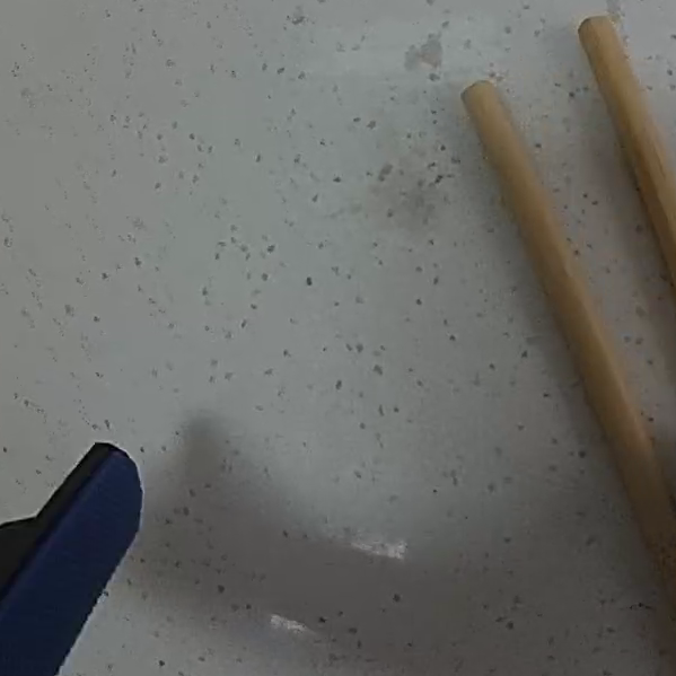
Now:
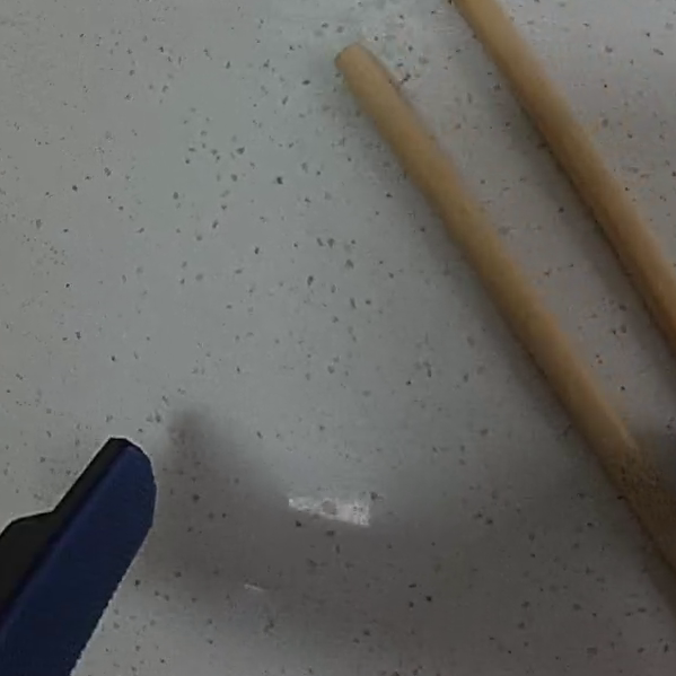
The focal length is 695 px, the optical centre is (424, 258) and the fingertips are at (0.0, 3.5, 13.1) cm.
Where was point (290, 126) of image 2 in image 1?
[319, 223]
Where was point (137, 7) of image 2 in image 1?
[167, 90]
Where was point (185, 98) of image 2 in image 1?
[214, 188]
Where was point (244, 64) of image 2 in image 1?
[274, 158]
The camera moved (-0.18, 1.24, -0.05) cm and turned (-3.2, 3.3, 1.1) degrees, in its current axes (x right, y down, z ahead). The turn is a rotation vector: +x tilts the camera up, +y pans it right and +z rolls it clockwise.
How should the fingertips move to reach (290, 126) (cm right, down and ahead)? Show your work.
In image 1: (319, 223)
Lens distortion: small
With the camera's turn undone = (319, 223) rotated by (3.2, -3.3, -1.1) degrees = (276, 186)
Disparity in y = 186 - 126 = 60 px
Pixels from centre = 186 - 258 = -72 px
Depth = (focal length * move down - pixels from centre * move ahead) / disparity = (695 * 1.24 - (-72) * (-0.05)) / 60 = (861.8 - 3.6) / 60 = 858.2 / 60 = 14.3 cm
Right of the camera = (x - centre x) * depth / focal length = (290 - 424) * 14.3 / 695 = -2.8 cm
Down from the camera = (y - centre y) * depth / focal length = (126 - 258) * 14.3 / 695 = -2.7 cm
Offset = (right, down, depth) - fingertips = (-2.8, -2.7, 14.3) - (0.0, 3.5, 13.1) = (-2.8, -6.2, 1.2) cm
Would the fingertips close on that exact spot? no
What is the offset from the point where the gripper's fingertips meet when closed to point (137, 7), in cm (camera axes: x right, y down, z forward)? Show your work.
In image 1: (167, 90)
Lens distortion: too large to triangulate
Depth by eye ~ 14.6 cm
Right of the camera ~ -6.8 cm
Down from the camera ~ -5.9 cm
Offset = (right, down, depth) - fingertips = (-6.8, -5.9, 14.6) - (0.0, 3.5, 13.1) = (-6.8, -9.4, 1.5) cm
Would the fingertips close on that exact spot? no
